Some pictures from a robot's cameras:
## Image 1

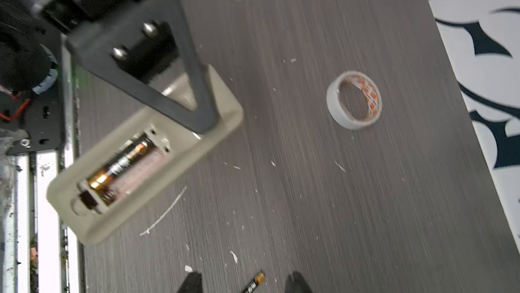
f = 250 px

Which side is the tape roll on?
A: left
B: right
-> B
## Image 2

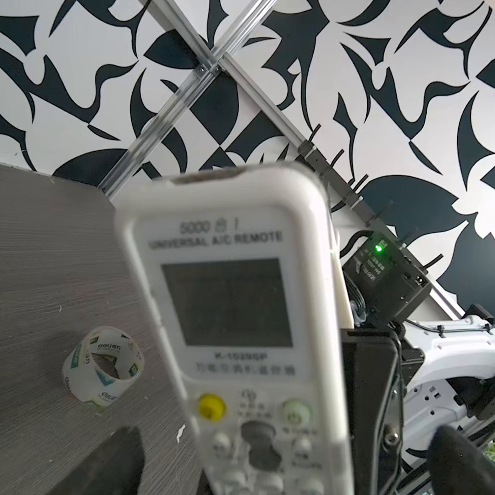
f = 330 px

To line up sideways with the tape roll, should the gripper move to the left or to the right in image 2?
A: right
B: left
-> B
